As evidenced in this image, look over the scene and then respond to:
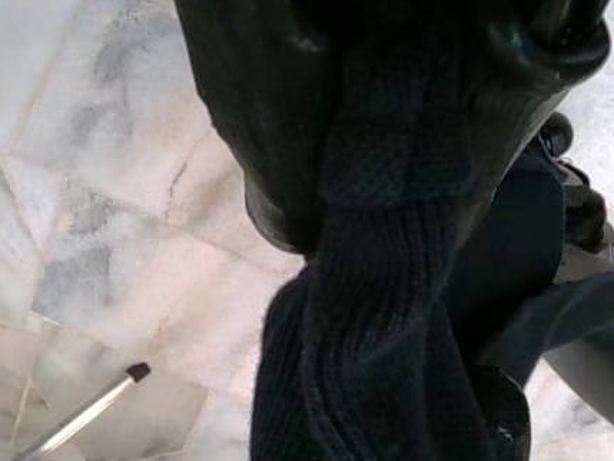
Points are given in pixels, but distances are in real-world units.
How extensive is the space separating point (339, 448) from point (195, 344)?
2.932 ft

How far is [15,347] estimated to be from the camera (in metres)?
0.946

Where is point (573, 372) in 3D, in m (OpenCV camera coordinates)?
(0.152, 0.081, 0.313)

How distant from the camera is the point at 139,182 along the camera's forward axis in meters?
0.819

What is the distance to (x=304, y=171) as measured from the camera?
6.8 centimetres

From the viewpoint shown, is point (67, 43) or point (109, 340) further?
point (109, 340)

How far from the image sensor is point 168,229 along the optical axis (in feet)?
2.764

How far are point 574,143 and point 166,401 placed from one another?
759 mm

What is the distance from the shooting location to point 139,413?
989 mm

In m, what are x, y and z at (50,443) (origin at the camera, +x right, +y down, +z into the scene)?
(-0.393, 0.326, 0.860)

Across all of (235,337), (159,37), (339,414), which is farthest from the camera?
(235,337)

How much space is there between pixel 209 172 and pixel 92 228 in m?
0.199

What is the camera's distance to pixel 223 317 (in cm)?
89.3

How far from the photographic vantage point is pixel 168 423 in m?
0.994

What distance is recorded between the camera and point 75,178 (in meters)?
0.824

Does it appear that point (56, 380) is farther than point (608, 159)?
Yes

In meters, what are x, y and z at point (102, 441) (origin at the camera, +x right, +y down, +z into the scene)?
(-0.375, 0.386, 1.024)

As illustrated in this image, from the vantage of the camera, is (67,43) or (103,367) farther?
(103,367)

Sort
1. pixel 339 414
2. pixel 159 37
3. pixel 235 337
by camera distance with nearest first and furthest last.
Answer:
pixel 339 414 → pixel 159 37 → pixel 235 337

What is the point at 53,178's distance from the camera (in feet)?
2.710

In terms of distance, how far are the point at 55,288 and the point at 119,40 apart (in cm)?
38.9

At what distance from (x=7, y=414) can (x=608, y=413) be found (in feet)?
3.367

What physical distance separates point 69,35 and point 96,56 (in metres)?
0.040
